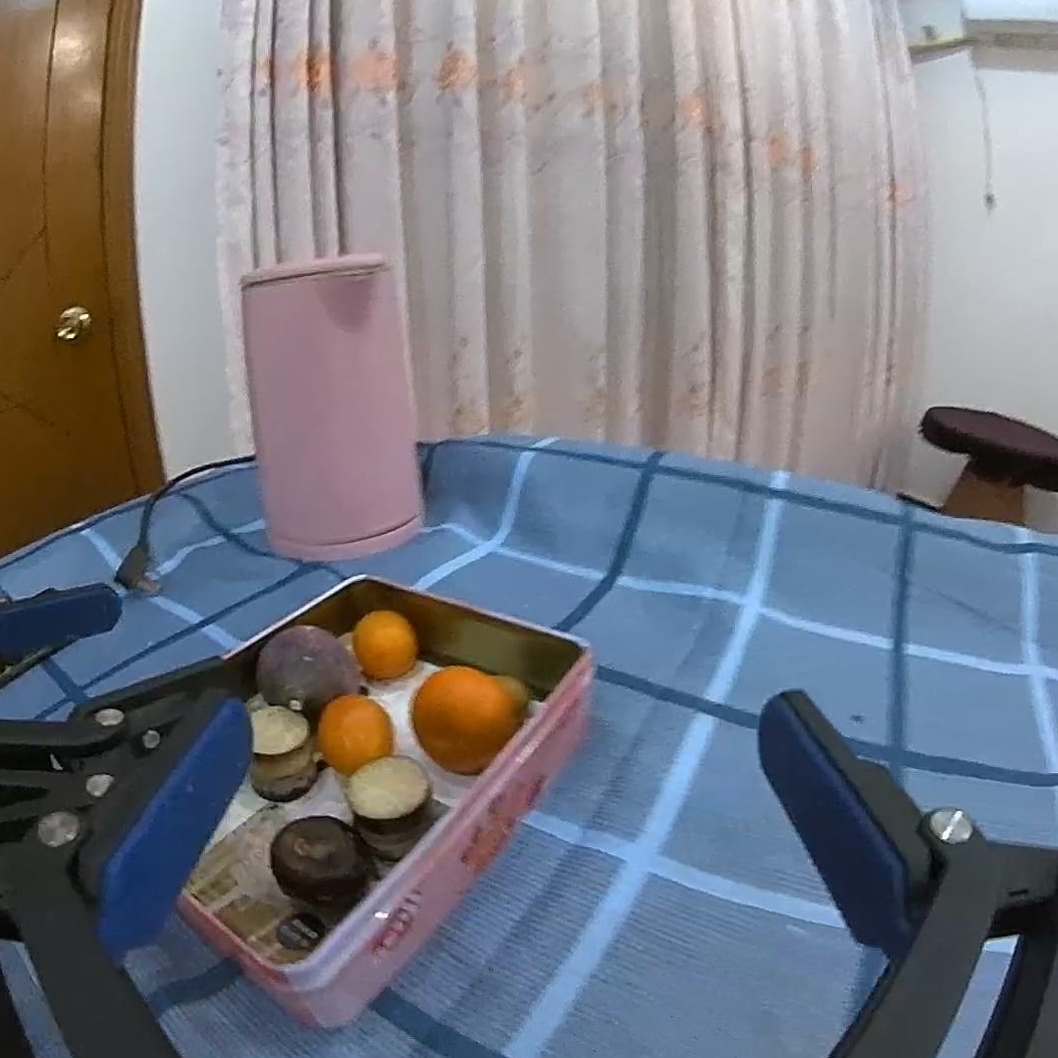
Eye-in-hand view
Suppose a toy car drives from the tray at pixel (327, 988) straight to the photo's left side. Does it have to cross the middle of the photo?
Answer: no
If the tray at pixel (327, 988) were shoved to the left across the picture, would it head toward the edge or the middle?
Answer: the edge
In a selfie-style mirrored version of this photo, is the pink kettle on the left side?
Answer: no
